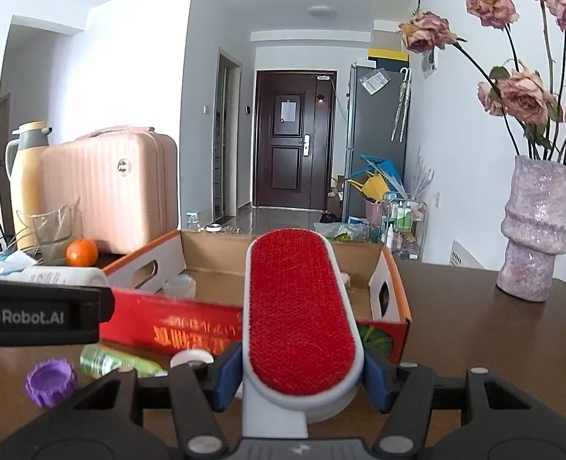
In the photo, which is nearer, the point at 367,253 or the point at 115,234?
the point at 367,253

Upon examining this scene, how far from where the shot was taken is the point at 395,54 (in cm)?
276.7

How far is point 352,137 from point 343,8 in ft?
5.79

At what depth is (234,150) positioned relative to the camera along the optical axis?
4.11 m

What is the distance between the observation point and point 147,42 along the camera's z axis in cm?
253.3

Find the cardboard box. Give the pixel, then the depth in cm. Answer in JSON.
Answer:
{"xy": [219, 286], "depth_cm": 47.4}

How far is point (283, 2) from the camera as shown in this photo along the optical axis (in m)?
3.11

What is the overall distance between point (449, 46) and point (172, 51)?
2257mm

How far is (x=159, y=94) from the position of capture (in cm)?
264.2

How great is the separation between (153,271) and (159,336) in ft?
0.56

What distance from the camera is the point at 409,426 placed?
0.06 m

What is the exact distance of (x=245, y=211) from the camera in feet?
15.44

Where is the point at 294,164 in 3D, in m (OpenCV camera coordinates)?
(0.162, -0.970, 4.794)

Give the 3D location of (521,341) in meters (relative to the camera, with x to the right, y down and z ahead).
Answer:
(0.312, 0.136, 0.323)

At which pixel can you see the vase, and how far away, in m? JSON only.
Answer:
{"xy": [536, 232], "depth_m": 0.408}

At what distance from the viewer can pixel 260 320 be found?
0.13 meters

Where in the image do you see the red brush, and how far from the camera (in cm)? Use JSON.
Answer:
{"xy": [299, 306], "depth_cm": 13.9}

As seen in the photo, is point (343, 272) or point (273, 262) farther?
point (343, 272)

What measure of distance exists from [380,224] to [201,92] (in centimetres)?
217.2

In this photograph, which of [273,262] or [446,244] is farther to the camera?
[446,244]
